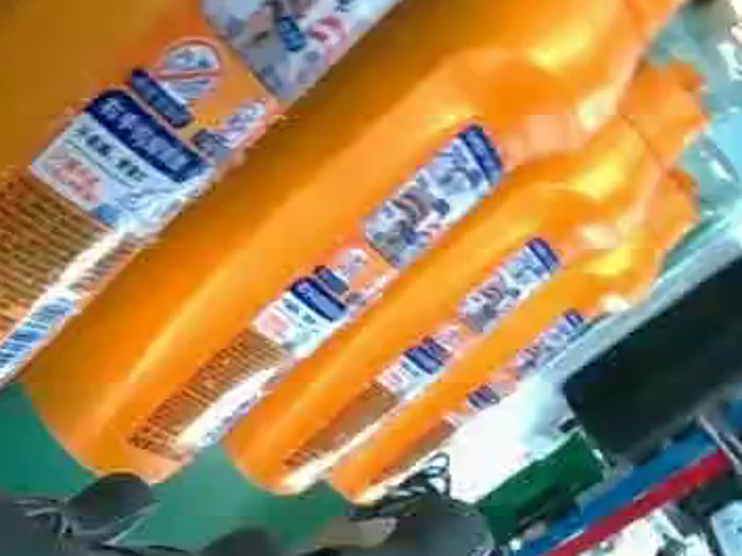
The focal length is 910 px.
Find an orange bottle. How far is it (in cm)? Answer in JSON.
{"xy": [563, 212], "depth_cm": 38.5}
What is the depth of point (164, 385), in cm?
30.4
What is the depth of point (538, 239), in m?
0.392
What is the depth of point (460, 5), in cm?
26.4
